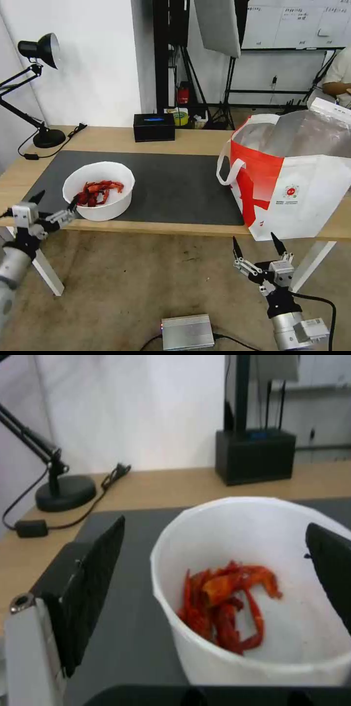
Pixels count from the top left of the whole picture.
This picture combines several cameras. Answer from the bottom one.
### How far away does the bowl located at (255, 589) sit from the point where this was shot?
32.6 centimeters

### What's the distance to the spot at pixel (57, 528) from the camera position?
53.6 centimeters

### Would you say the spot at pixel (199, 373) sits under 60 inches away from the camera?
Yes

